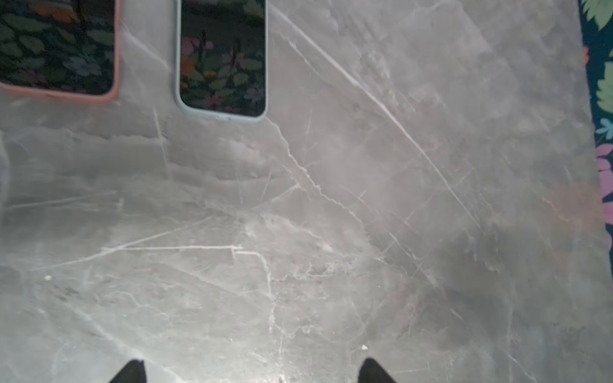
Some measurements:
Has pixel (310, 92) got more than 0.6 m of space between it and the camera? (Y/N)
N.
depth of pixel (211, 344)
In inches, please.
Approximately 8.0 in.
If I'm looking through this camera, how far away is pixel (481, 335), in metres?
Approximately 0.351 m.
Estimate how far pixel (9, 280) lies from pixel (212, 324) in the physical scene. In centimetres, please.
Approximately 13.2 cm.
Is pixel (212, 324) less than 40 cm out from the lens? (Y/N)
Y.
